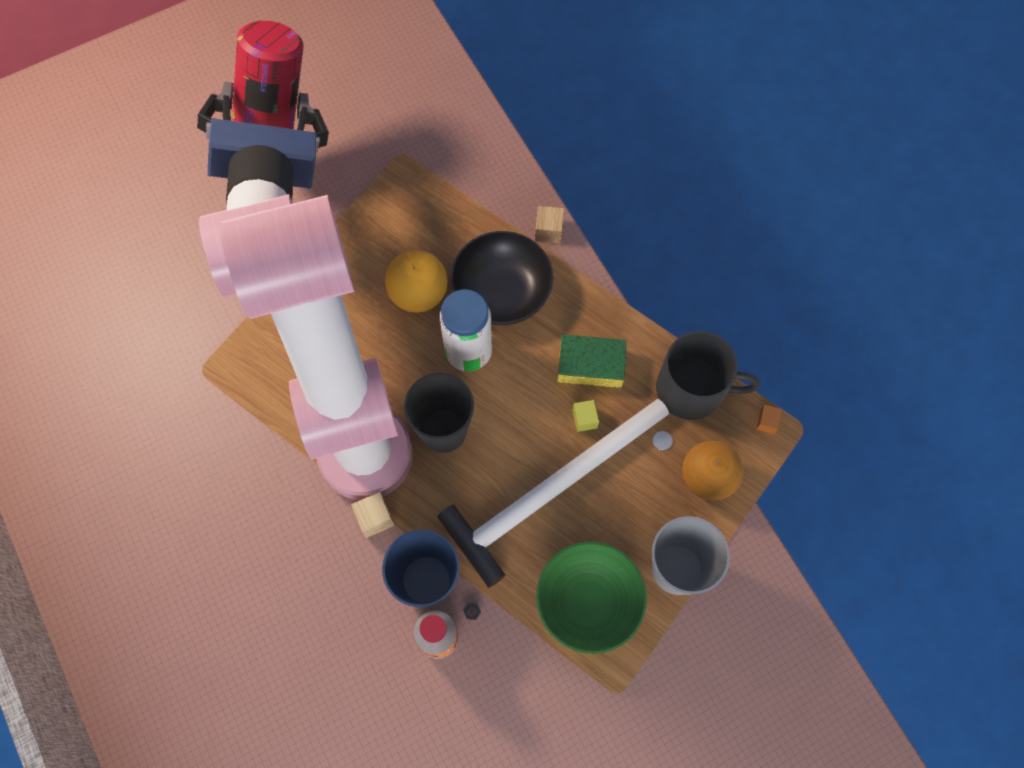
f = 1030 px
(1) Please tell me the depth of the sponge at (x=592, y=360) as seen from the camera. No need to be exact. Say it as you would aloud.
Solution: One hundred thirty-five centimetres.
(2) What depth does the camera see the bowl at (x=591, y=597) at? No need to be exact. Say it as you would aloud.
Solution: One hundred twenty-eight centimetres.
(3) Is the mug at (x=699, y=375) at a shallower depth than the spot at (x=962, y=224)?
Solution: Yes.
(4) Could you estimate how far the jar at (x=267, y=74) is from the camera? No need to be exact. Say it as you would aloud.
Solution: One hundred twenty-six centimetres.
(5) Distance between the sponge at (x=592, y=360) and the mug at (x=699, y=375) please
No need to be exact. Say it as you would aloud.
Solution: Fifteen centimetres.
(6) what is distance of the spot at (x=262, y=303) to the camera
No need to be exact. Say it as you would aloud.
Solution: Ninety-three centimetres.
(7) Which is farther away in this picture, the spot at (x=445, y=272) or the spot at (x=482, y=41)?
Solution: The spot at (x=482, y=41).
